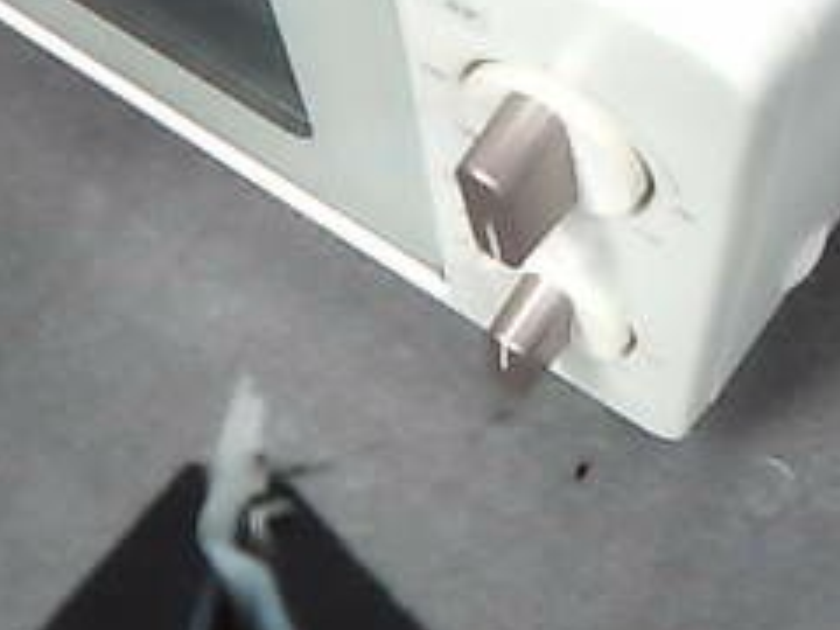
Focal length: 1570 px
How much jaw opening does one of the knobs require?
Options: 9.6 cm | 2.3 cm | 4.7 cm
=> 2.3 cm
